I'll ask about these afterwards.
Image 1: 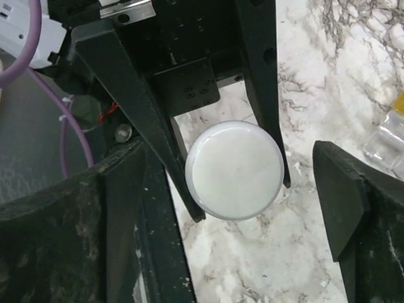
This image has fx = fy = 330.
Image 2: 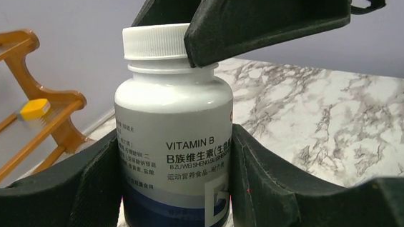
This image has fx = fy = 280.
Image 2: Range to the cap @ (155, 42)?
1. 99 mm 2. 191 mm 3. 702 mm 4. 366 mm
1.
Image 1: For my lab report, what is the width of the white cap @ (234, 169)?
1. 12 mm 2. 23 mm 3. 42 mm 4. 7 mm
3.
